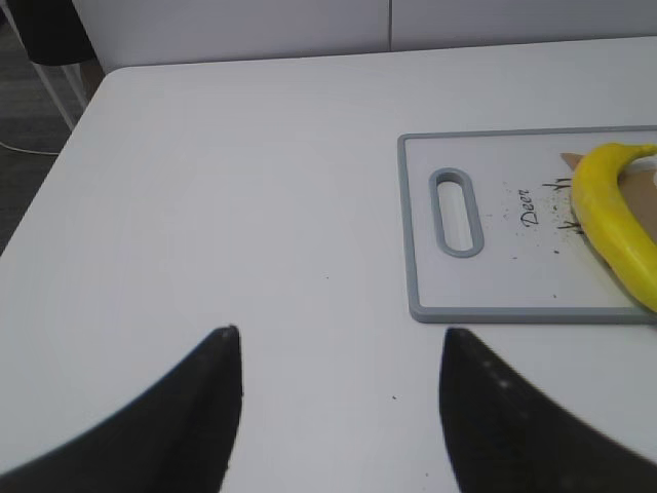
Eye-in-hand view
Relative to the hand, does the cutting board located at (498, 251) fall on the left or right?
Answer: Right.
Tell me whether the jaws would still fall short of the cutting board located at (498, 251) once pushed 18 inches along their axis.
Answer: No.
